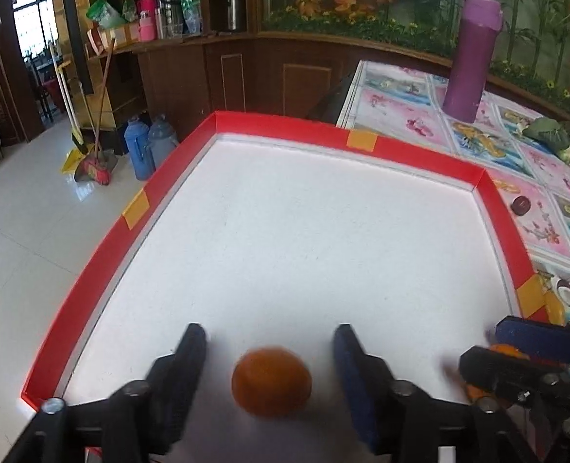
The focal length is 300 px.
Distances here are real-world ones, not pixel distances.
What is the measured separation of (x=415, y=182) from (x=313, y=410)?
206mm

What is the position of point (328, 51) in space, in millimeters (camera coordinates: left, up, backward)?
(-201, 809, -1159)

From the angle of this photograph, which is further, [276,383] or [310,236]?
[310,236]

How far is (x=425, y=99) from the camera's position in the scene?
0.47 meters

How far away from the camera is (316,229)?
0.19m

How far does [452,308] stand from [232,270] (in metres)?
0.13

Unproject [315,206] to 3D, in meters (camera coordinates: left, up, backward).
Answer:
(-0.021, 0.018, -0.208)

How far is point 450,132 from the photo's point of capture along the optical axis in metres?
0.37

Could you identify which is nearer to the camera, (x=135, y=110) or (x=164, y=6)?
(x=164, y=6)

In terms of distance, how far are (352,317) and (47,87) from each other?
3.97 metres

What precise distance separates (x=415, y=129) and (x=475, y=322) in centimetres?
28.7

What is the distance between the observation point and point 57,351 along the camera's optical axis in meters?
0.10

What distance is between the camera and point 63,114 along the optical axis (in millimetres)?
2653

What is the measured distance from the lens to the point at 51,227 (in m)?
1.33

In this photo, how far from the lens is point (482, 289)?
0.17 metres

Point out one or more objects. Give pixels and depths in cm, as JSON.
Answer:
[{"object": "orange", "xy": [271, 383], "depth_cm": 10.1}]

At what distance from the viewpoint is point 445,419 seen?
0.06 metres

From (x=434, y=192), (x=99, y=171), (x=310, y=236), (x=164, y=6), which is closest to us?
(x=310, y=236)
